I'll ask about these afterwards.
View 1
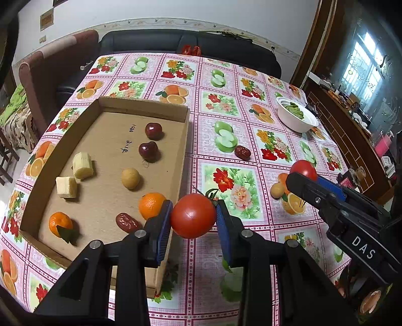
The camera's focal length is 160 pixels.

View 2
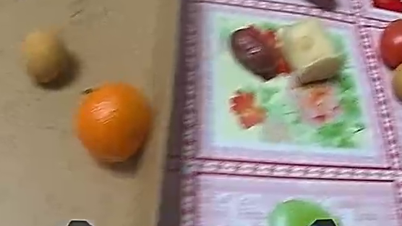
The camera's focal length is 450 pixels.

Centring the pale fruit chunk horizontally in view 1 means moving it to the right.
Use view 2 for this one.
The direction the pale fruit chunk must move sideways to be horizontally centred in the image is left.
